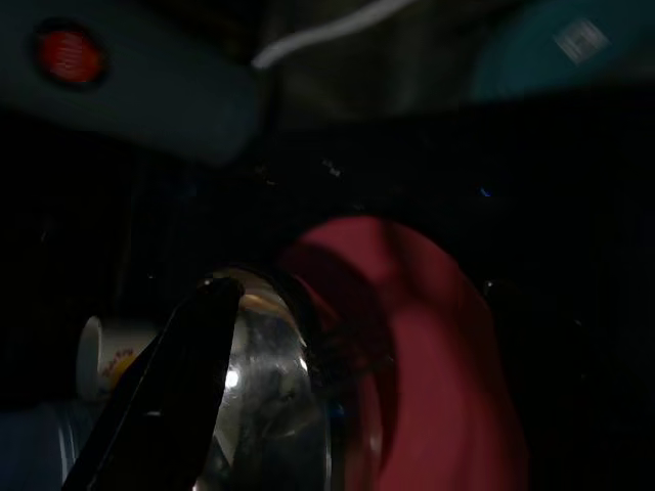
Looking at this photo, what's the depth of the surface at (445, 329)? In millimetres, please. 198 mm
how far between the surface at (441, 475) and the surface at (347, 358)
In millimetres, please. 68 mm
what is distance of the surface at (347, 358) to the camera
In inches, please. 7.2 in
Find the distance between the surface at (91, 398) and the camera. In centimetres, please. 38.0 cm
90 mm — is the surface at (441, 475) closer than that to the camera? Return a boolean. False
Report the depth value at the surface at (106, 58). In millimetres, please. 312 mm
